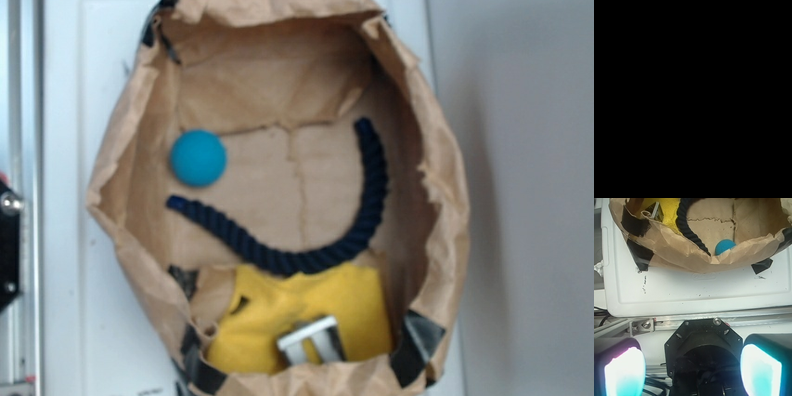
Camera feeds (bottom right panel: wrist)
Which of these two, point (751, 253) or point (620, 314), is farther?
point (620, 314)

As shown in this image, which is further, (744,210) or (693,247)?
(744,210)

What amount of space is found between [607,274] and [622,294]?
0.181 ft

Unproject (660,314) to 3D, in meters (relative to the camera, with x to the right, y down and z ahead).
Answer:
(-0.068, 0.037, 0.282)

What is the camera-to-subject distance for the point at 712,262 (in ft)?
0.553

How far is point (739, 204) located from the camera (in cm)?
27.0

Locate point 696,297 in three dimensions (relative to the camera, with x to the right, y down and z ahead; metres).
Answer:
(0.007, 0.002, 0.286)

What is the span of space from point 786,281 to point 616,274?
14.59 inches

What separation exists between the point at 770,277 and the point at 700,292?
0.155 metres

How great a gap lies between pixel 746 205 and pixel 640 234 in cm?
23.1

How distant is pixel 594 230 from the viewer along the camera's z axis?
350 millimetres

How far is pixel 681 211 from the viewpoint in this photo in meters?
0.275

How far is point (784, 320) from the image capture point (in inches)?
11.53

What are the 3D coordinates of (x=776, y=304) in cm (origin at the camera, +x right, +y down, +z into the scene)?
(18.2, 1.5, 29.3)

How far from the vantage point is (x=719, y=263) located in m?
0.169

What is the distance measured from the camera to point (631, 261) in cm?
28.3

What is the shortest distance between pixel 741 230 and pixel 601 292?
14.43 inches

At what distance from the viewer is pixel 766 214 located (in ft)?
0.862

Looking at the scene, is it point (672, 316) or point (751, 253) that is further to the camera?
point (672, 316)

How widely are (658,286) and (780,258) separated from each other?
10.85 inches

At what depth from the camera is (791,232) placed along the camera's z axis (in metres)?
0.162
